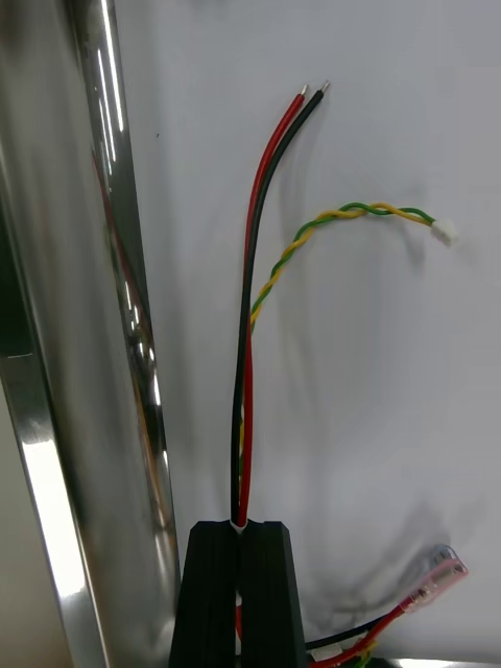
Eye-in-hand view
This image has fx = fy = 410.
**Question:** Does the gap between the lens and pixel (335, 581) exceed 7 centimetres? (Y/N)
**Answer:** Y

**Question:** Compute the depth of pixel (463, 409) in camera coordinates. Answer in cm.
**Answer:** 11.0

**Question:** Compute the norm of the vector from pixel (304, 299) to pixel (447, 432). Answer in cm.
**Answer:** 5.4

